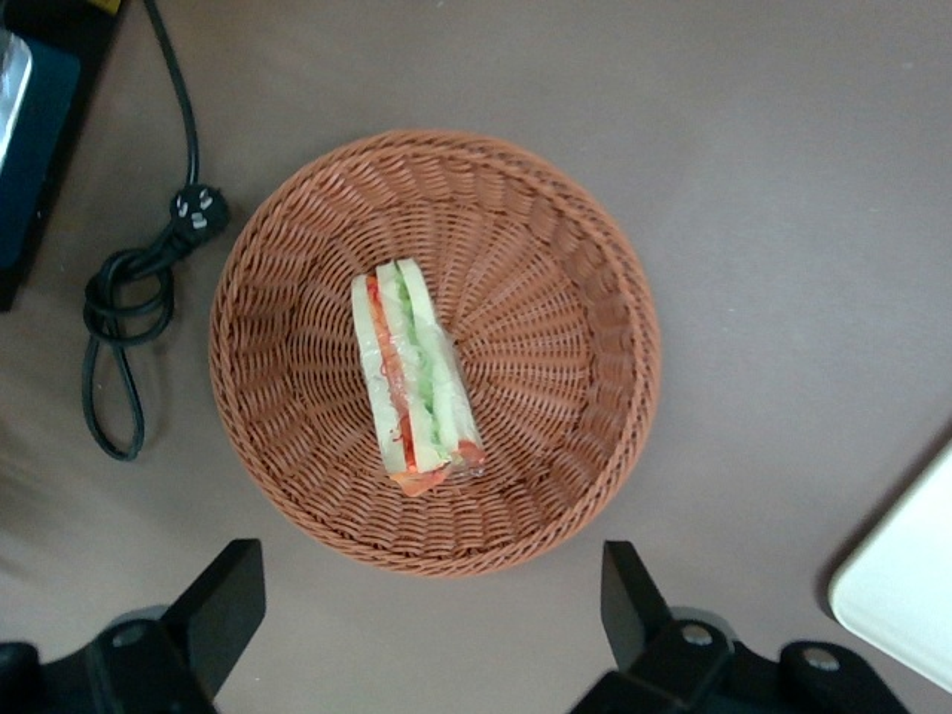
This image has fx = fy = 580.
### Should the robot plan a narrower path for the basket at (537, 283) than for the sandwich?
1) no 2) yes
1

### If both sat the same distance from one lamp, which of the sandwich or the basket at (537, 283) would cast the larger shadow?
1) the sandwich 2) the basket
2

